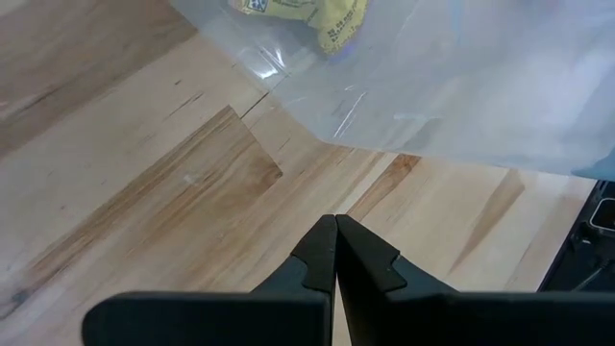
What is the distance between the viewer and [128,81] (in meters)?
0.128

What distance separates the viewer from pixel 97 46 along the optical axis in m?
0.124

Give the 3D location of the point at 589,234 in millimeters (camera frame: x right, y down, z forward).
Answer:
(289, 61, 318)

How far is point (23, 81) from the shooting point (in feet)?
0.374

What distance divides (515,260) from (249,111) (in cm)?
27.2

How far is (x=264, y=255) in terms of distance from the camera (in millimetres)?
162

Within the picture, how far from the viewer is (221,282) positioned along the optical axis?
0.153m

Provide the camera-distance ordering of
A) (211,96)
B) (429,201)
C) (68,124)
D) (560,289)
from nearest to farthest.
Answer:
(68,124)
(211,96)
(429,201)
(560,289)

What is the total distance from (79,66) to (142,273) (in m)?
0.089

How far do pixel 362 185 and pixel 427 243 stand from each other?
0.074 meters

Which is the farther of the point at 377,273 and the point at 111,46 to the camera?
the point at 111,46

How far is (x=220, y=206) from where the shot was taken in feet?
0.491

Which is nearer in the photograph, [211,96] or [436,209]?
[211,96]

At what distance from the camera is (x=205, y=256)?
14.8cm

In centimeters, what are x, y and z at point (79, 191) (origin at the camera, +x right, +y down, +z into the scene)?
(-9.2, 0.6, 12.3)

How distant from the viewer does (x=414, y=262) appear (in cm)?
21.6

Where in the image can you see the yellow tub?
[461,106]

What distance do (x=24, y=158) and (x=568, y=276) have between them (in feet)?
1.394
